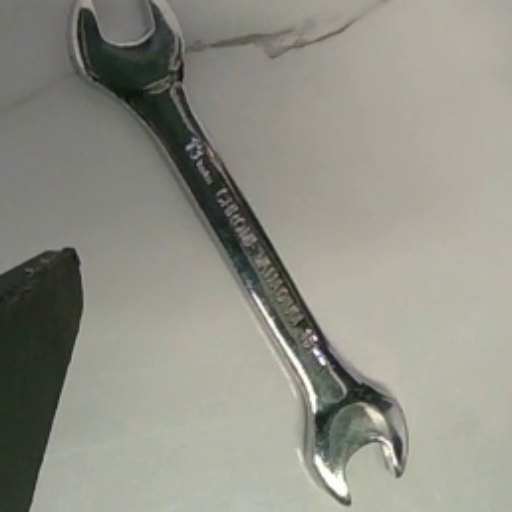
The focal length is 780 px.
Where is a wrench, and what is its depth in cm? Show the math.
Pixel: (352, 415)
Endpoints: (127, 44), (359, 449)
Span in pixels = √((359 − 127)² + (449 − 44)²) = 467 px
True span ≈ 12.9 cm
Distance = focal length × true span / span in pixels = 780 × 12.9 / 467 = 21.5 cm
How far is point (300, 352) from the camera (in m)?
0.215
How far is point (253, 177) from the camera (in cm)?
21.4
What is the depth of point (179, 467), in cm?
20.0
